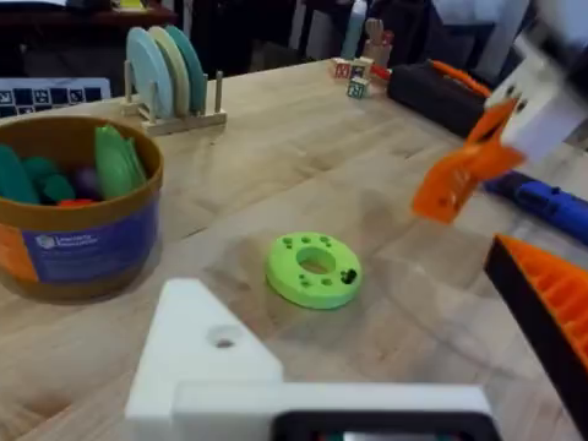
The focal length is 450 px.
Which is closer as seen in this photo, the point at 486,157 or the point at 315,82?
the point at 486,157

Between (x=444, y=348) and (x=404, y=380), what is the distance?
0.055 metres

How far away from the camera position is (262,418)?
0.088 meters

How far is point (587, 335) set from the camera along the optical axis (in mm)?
119

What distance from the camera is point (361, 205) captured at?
21.38 inches

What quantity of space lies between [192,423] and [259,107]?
2.224 feet

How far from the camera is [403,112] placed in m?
0.840

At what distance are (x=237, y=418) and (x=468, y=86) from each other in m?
0.841

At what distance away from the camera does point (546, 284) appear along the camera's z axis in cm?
13.7

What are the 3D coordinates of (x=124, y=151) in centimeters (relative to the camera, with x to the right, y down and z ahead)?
(-13.7, -5.6, 35.7)

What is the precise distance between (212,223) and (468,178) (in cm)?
24.8

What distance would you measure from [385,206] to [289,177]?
12.4 cm

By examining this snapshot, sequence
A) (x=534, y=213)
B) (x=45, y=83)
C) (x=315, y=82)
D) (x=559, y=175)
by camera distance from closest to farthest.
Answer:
(x=534, y=213) → (x=559, y=175) → (x=315, y=82) → (x=45, y=83)

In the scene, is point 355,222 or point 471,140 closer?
point 471,140

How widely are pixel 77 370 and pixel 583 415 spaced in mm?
293

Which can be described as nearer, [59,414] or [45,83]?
[59,414]

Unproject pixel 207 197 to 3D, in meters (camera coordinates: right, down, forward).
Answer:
(-0.096, -0.025, 0.494)

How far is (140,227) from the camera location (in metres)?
0.328

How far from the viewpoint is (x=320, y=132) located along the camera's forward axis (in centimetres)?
69.2

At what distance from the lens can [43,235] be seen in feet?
0.952

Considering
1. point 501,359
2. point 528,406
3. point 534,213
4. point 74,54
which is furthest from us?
point 74,54

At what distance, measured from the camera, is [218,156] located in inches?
22.58

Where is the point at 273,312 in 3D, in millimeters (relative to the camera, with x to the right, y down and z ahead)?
(-17, 78, 375)
